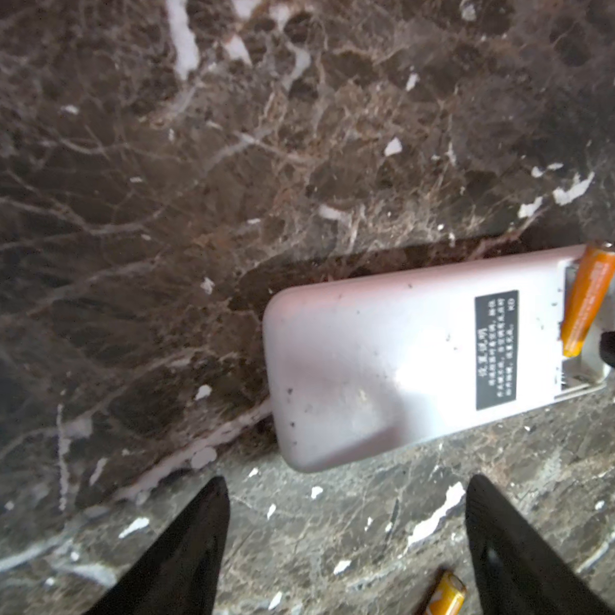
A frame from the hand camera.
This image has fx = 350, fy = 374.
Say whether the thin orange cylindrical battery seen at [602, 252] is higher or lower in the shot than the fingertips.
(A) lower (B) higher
B
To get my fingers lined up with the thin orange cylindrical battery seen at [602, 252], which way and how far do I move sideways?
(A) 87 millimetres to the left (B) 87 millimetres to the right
B
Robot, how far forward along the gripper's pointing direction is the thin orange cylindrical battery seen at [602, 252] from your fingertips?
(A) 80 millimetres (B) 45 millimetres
B
